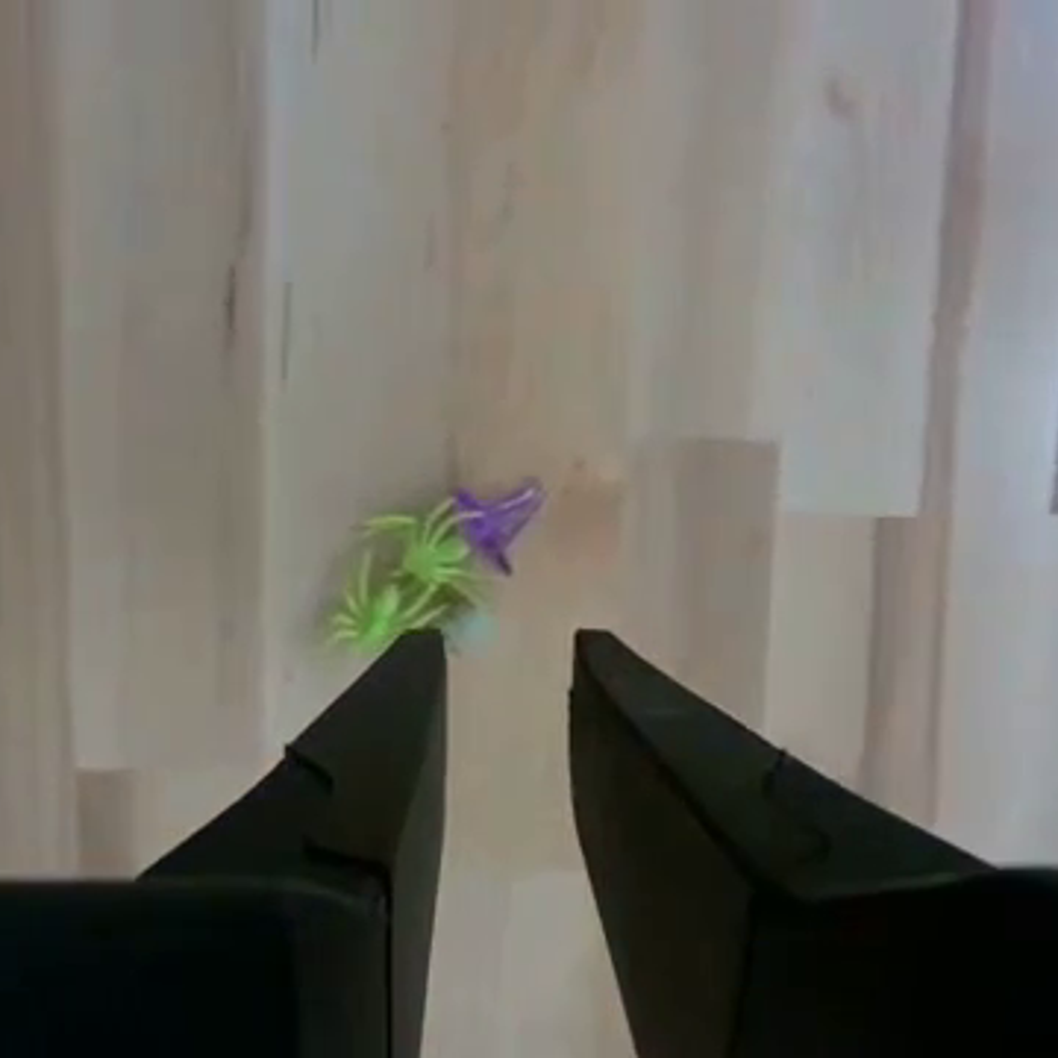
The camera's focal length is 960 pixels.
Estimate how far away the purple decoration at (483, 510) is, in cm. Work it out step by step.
True size ≈ 1.9 cm
Opposite edges: (453, 496), (522, 528)
Size in pixels = sqrt((522 - 453)^2 + (528 - 496)^2) = 76 px
Depth = focal length * true size / size in pixels = 960 * 1.9 / 76 = 24.0 cm
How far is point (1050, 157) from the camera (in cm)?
25.7
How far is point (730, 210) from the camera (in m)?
0.240
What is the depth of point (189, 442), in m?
0.220
